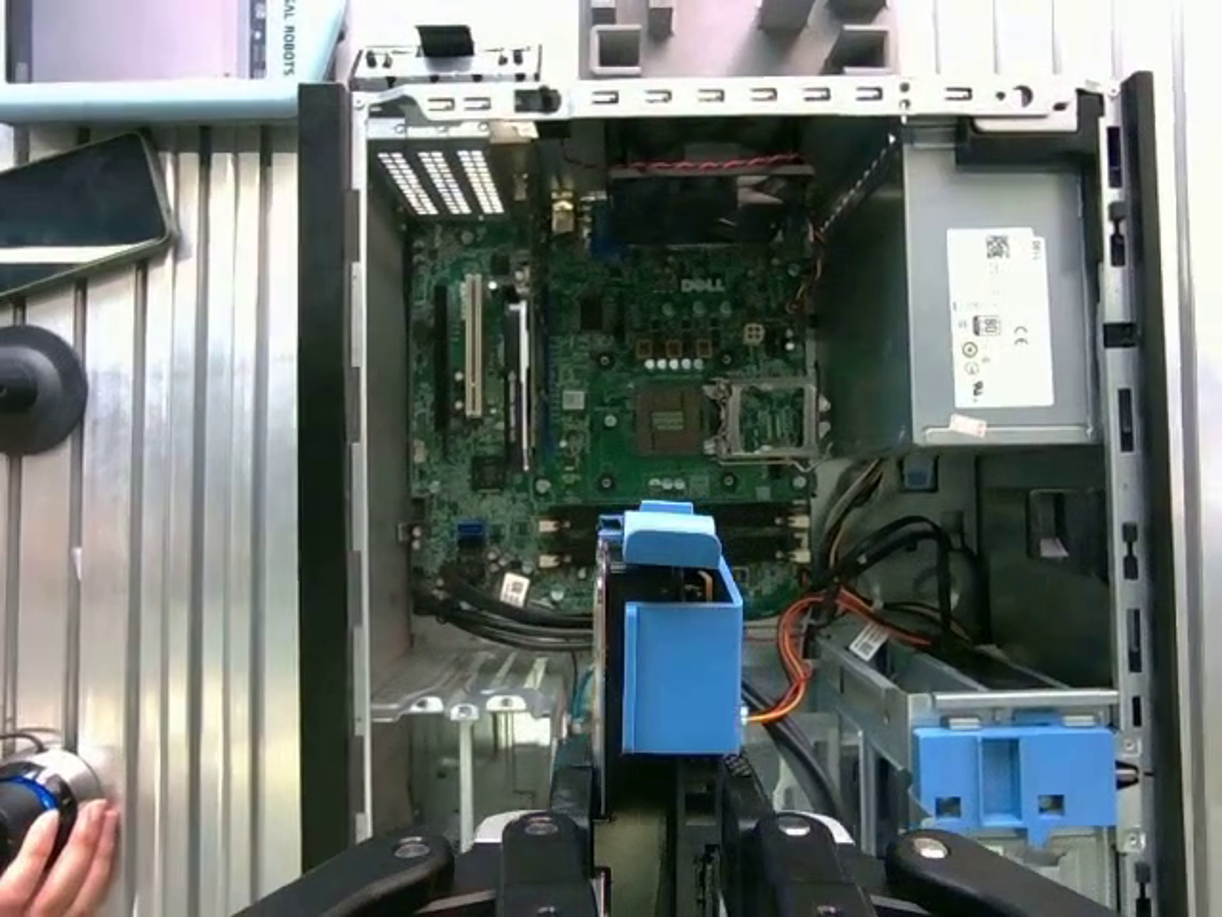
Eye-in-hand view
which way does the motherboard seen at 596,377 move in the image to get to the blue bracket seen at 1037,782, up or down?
Down
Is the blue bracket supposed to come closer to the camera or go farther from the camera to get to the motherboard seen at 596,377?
Farther
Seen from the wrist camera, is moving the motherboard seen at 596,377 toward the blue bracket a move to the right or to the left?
Right
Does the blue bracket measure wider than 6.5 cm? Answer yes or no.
No
